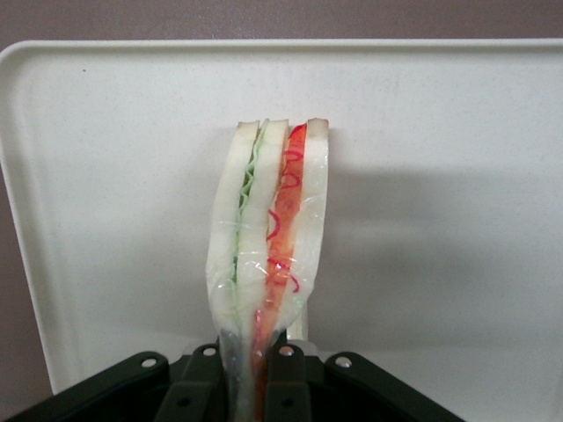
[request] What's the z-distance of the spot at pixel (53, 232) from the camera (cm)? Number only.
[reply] 22.8
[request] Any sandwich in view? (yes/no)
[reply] yes
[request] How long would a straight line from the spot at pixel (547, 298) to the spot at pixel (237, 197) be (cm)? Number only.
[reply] 21.3
